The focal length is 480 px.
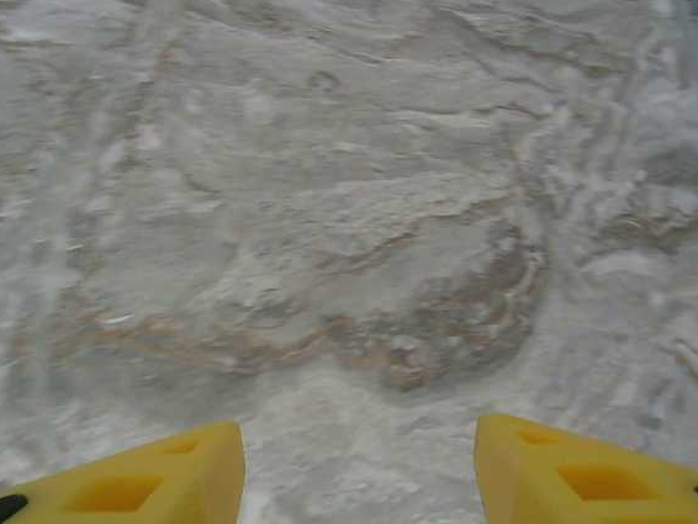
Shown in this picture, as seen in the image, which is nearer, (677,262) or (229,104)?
(229,104)

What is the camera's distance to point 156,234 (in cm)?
20.0

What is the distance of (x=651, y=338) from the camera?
0.231 m

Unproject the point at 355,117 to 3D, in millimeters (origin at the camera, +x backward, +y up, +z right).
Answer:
(-232, 70, 3)

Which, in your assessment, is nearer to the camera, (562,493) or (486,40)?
(562,493)

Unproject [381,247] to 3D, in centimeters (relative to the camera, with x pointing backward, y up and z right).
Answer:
(-21.9, 0.7, 1.5)

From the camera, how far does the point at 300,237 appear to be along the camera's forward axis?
0.213 metres

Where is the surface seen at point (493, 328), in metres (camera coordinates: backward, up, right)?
(-0.218, -0.030, 0.066)

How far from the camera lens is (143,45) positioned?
0.709 feet

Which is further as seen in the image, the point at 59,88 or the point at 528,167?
the point at 528,167

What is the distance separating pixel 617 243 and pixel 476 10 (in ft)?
0.475

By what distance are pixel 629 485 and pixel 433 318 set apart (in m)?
0.147

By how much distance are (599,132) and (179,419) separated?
248 mm

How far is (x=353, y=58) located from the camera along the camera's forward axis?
236mm

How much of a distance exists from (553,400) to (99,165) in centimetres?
22.2

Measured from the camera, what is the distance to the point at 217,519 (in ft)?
0.262

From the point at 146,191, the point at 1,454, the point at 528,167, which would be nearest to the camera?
the point at 1,454

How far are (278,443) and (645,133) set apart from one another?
24.8cm

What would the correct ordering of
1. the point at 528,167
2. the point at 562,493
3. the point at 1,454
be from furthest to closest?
the point at 528,167
the point at 1,454
the point at 562,493

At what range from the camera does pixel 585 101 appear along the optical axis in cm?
25.8

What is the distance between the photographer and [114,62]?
212 millimetres

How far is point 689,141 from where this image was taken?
266mm

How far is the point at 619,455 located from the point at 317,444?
0.450ft
